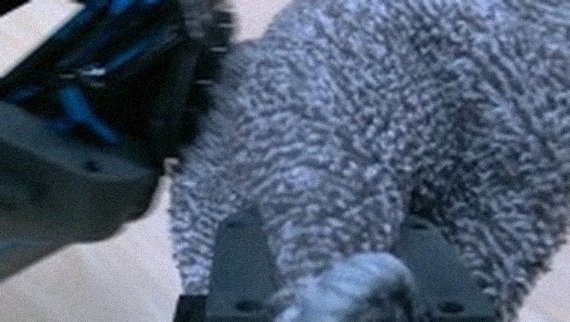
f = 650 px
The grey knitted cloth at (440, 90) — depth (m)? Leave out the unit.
0.110
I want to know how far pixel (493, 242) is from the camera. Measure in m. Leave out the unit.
0.111
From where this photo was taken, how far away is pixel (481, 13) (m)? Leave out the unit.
0.113
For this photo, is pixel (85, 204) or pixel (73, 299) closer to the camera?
pixel (85, 204)
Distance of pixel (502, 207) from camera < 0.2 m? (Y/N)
Y
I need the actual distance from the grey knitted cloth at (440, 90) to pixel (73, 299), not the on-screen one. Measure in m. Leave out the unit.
0.226
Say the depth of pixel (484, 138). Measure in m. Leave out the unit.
0.109
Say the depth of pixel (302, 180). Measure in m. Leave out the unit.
0.096
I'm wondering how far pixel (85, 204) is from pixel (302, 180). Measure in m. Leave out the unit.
0.049
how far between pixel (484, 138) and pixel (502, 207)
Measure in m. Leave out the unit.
0.013
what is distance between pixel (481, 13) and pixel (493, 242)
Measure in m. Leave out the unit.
0.039
